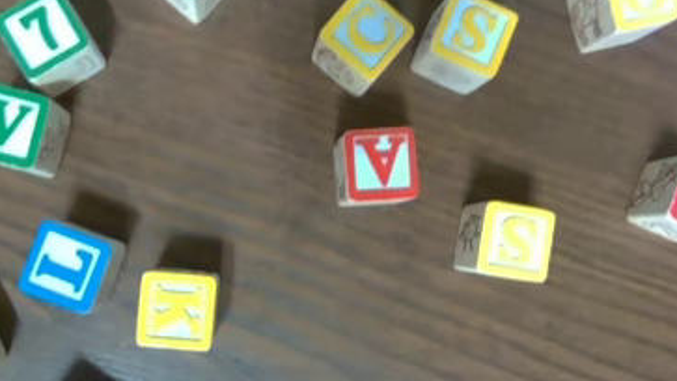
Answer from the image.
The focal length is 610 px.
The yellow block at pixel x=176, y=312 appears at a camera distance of 24.3 cm.
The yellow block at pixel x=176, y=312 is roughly 3.1 cm across.
